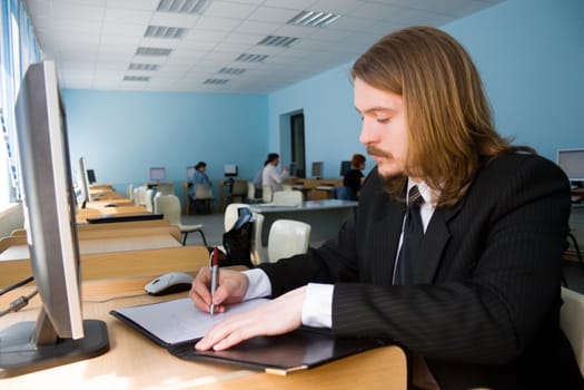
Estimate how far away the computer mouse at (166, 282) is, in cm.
120.6
